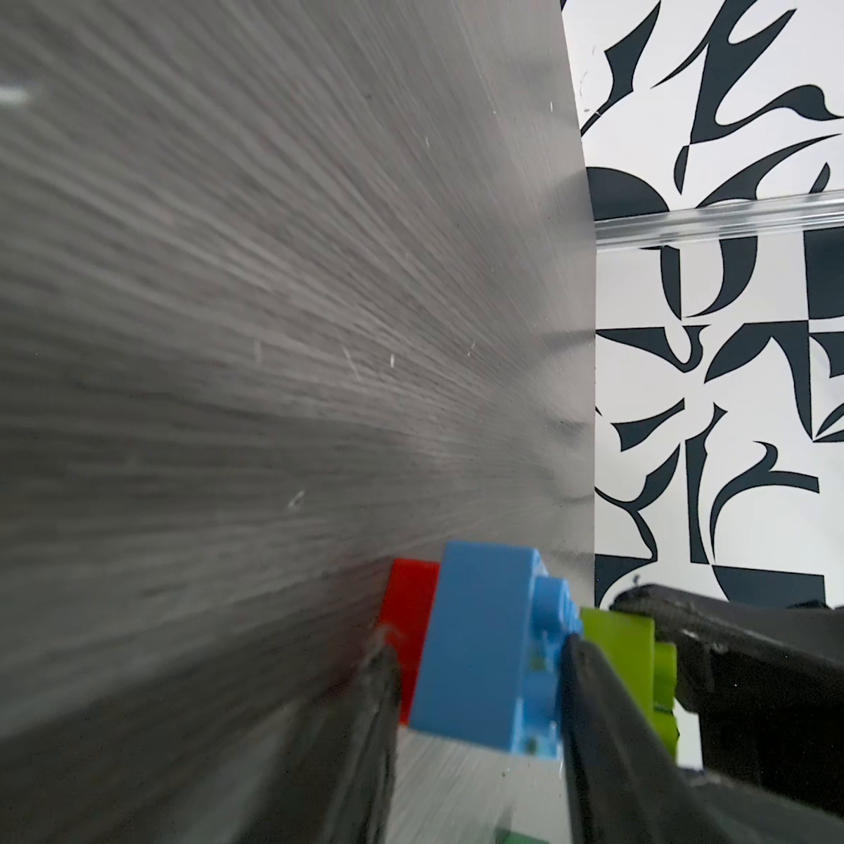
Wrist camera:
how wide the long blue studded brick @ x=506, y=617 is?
approximately 2.6 centimeters

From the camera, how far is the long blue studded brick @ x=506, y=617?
approximately 8.7 centimeters

